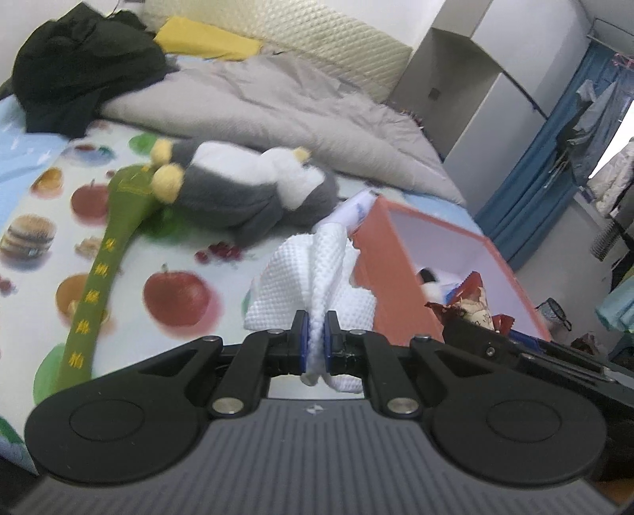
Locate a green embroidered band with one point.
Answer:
(103, 258)

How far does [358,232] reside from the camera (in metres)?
0.520

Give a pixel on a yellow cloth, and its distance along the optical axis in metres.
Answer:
[206,38], 1.273 metres

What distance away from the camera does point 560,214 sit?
5.666 ft

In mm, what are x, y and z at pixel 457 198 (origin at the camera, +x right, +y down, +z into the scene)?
(553, -197, 1054)

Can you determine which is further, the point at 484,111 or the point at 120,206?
the point at 484,111

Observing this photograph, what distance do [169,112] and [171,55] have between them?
1.010 meters

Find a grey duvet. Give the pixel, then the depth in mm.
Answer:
(285, 103), 826 mm

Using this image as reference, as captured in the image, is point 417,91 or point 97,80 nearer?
point 97,80

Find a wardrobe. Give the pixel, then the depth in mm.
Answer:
[475, 79], 1617 mm

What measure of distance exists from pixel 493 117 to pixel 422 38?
0.755m

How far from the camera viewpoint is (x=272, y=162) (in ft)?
1.502

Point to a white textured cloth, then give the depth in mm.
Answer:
(317, 273), 165 mm

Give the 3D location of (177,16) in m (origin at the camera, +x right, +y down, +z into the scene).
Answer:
(-0.837, -1.402, 1.225)

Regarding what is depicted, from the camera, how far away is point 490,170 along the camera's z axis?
202.5 cm

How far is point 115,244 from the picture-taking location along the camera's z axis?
29.9cm

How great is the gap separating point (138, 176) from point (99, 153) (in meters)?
0.182

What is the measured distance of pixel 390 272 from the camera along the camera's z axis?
0.401 m

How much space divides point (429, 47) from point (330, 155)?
1736 millimetres

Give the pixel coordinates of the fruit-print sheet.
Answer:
(178, 293)

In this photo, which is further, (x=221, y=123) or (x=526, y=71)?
(x=526, y=71)

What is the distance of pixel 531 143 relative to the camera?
1854 mm

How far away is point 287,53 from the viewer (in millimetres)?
1582
